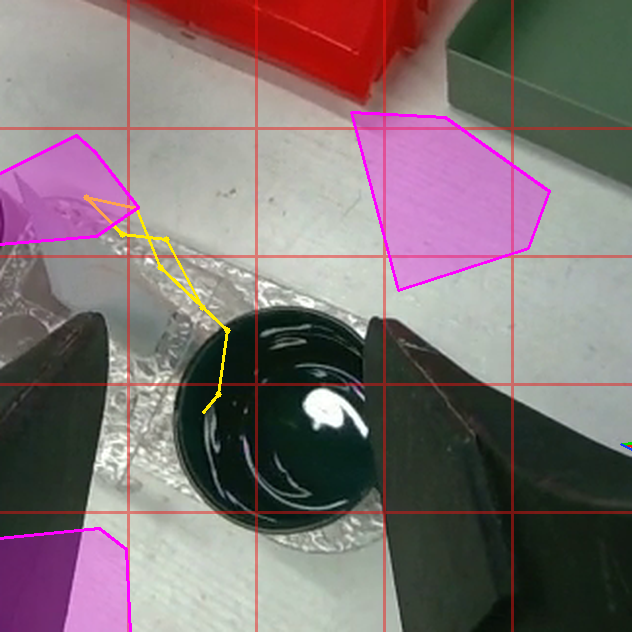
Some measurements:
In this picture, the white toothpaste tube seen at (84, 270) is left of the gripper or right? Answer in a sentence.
The white toothpaste tube seen at (84, 270) lies to the gripper's left.

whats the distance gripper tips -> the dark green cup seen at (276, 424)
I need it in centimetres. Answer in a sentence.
The straight-line distance between the gripper tips and the dark green cup seen at (276, 424) is 23.7 cm.

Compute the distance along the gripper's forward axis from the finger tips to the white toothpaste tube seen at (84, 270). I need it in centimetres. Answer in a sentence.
Along where the gripper points, the separation between its tips and the white toothpaste tube seen at (84, 270) is 8.6 cm.

